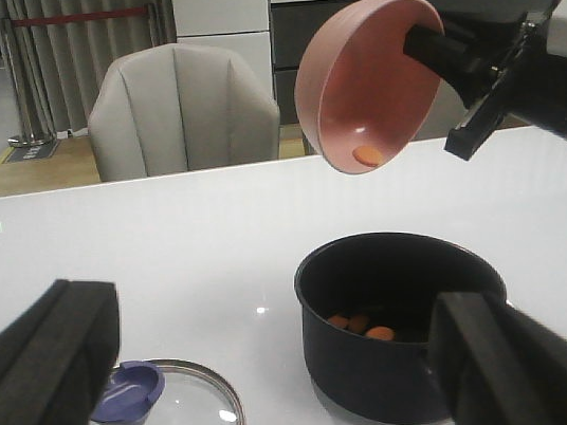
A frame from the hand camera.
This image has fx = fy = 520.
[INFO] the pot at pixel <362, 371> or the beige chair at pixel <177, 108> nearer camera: The pot
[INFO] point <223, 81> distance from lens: 1390 mm
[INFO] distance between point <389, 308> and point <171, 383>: 225 mm
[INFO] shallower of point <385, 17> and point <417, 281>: Point <385, 17>
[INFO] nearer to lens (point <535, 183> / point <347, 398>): Point <347, 398>
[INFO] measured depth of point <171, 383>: 469 mm
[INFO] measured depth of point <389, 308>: 534 mm
